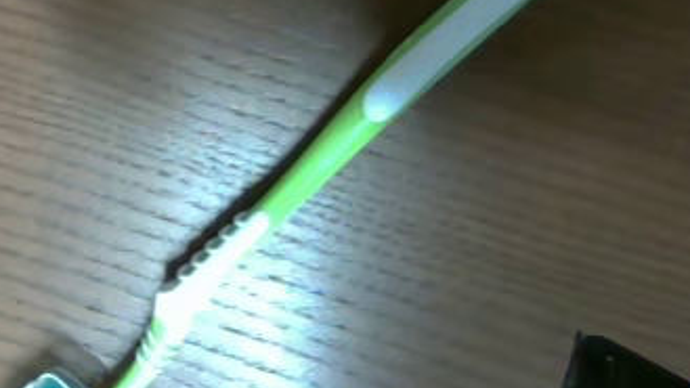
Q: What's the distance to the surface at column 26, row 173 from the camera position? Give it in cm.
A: 15.4cm
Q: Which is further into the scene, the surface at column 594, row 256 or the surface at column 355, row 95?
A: the surface at column 594, row 256
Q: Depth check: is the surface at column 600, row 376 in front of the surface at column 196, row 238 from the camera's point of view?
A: yep
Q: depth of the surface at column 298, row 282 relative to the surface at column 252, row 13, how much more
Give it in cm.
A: 2.4cm
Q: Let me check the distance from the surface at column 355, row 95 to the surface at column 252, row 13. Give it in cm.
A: 2.8cm
